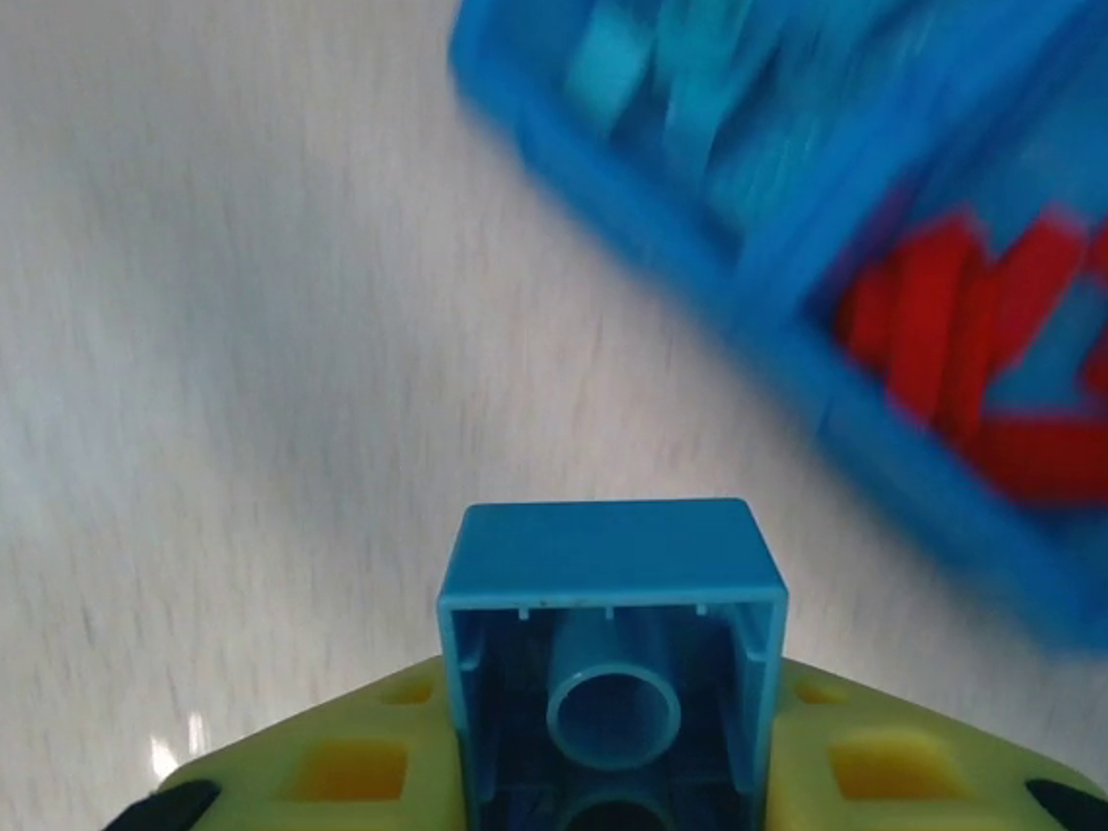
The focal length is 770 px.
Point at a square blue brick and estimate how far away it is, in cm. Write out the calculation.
Location: (613, 631)
Endpoints: (451, 687), (775, 687)
Size in the image = 775 - 451 = 324 px
True size ≈ 3.0 cm
Depth = focal length * true size / size in the image = 770 * 3.0 / 324 = 7.1 cm
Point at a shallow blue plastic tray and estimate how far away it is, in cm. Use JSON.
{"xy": [956, 129], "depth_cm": 22.6}
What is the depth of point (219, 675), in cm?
27.1
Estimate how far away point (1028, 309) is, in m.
0.28
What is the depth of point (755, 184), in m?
0.33
